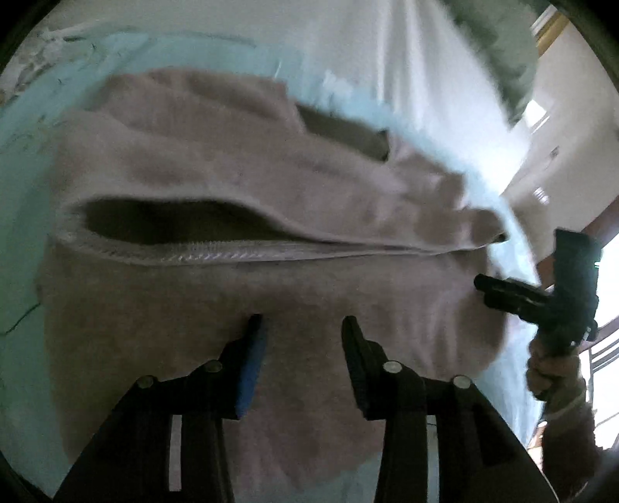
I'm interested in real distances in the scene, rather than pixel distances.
Q1. How far does the spot at pixel (x=166, y=321) sit from the spot at pixel (x=272, y=77)?
A1. about 0.279 m

Q2. How far does the spot at pixel (x=162, y=240) sit from the spot at pixel (x=264, y=293)?
A2. about 0.064 m

Q3. How far does the spot at pixel (x=123, y=353) sit from the spot at pixel (x=331, y=461)?
A3. about 0.122 m

Q4. What's the depth to the spot at pixel (x=264, y=293)?
A4. about 0.131 m

Q5. At what distance from the camera does the spot at pixel (x=271, y=408) appear?
A5. about 0.102 m

